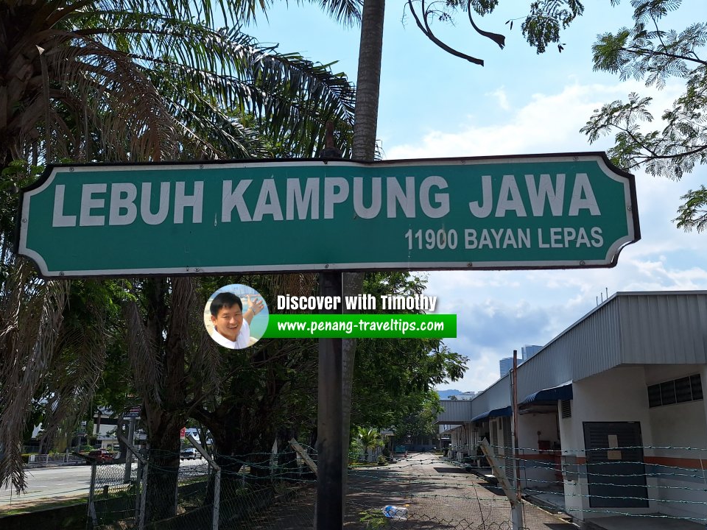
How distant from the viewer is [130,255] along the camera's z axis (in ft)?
8.17

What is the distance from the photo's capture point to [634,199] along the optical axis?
235cm

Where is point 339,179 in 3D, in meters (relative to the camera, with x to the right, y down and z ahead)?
(-0.05, -0.34, 2.51)

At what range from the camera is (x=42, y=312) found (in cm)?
482

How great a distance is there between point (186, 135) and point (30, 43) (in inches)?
64.6

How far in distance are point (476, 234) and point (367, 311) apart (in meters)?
0.80

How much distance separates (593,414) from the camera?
571 inches

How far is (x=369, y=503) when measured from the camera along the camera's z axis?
17406 millimetres

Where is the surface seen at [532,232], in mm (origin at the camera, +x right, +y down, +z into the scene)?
(680, -124, 2356)

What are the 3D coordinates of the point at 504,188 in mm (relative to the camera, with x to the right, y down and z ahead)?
(590, -299, 2439)

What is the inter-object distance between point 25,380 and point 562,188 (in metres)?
4.08

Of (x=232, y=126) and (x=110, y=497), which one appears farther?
(x=110, y=497)

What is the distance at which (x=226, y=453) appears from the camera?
54.4 ft

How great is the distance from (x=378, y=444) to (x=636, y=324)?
38.8 metres

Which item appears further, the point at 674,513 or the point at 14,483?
the point at 674,513

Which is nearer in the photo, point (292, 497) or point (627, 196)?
point (627, 196)

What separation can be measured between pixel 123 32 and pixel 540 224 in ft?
21.9

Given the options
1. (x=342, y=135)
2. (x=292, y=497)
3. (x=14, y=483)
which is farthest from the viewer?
(x=292, y=497)

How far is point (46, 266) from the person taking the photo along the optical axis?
2.51 metres

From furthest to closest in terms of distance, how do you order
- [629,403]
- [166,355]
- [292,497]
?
[292,497] > [629,403] > [166,355]

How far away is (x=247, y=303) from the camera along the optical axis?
254 centimetres

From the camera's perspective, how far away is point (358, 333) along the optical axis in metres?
2.45

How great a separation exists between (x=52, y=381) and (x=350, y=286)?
10.6ft
